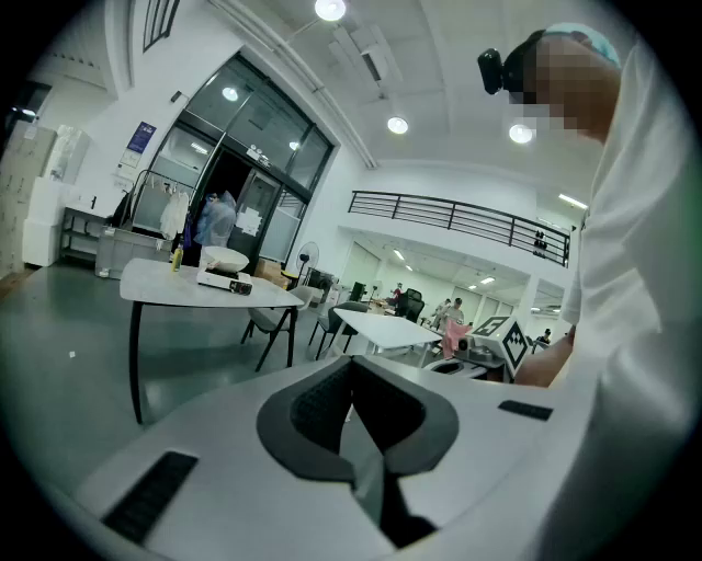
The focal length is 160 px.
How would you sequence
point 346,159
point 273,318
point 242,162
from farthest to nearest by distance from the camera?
point 346,159 → point 242,162 → point 273,318

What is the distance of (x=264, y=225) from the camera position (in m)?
3.465

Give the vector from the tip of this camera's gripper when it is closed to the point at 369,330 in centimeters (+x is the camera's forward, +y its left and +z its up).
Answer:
(110.0, -13.1, -35.0)

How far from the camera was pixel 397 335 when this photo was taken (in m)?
1.298

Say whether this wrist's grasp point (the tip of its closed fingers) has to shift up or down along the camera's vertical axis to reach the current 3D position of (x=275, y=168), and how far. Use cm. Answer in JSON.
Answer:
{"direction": "up", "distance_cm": 249.4}

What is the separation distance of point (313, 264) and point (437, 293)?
174.28 inches

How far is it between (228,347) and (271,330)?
2.090ft

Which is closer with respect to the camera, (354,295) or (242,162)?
(242,162)

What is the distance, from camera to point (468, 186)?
341.8 cm

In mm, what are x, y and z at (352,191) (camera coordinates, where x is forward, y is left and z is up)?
(5043, -65, 2807)

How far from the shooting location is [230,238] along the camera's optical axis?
292.3 centimetres

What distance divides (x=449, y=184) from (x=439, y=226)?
1.257m

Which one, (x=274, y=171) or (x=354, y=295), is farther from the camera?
(x=354, y=295)

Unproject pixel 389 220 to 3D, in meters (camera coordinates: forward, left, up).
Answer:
(4.350, -1.077, 1.550)

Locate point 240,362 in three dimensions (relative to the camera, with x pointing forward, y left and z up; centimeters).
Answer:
(126.3, 101.0, -78.5)

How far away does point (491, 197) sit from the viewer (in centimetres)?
311.2

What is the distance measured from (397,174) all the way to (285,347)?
521.1cm

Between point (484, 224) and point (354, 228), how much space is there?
3457 millimetres

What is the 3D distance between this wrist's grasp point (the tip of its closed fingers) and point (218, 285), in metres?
1.064

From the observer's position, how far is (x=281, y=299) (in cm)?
115.8

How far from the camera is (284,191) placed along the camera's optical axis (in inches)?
143.92

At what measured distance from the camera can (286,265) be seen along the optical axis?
432.7 centimetres

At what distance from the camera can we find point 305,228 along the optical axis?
4.142 metres

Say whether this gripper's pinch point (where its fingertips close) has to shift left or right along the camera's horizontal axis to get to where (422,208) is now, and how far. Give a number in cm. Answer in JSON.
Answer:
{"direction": "right", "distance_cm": 189.5}

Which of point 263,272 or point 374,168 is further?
point 374,168

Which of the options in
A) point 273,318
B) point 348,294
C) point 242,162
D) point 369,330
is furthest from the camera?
point 348,294

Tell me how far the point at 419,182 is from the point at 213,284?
16.529 feet
